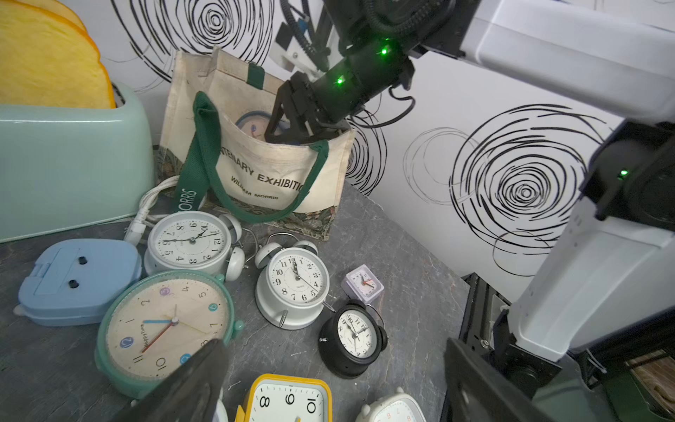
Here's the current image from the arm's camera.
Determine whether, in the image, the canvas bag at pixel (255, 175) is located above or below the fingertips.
above
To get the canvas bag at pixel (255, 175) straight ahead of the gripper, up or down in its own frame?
down
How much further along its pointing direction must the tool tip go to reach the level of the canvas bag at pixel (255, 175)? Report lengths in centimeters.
28.9
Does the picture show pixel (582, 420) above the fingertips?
no
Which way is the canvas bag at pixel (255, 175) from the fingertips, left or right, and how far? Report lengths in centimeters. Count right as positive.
-12.3
